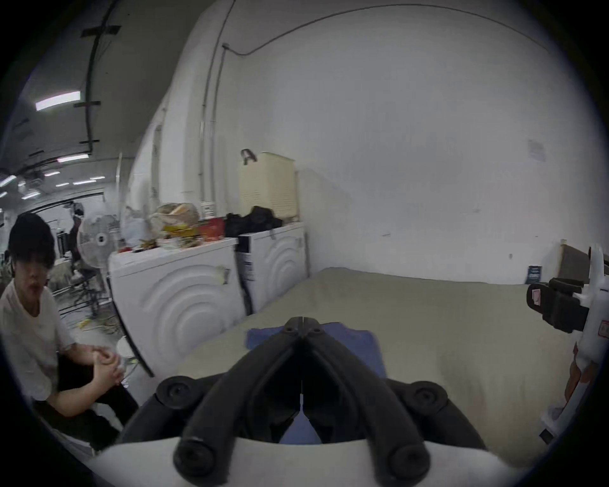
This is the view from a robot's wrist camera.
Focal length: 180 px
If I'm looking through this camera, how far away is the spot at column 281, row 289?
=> From where the picture was taken, the spot at column 281, row 289 is about 44.6 inches away.
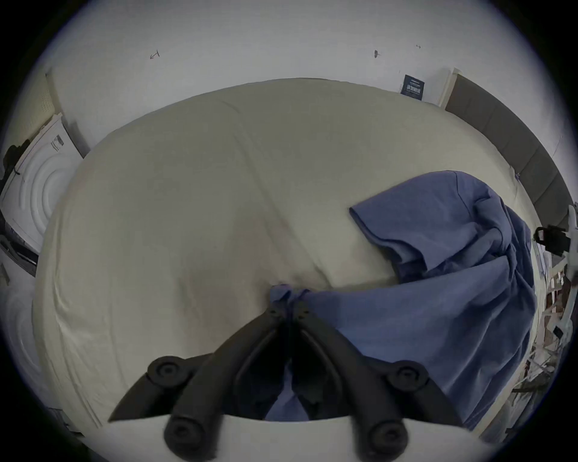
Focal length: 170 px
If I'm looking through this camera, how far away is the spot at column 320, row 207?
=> From where the picture was taken, the spot at column 320, row 207 is about 6.1 inches away.
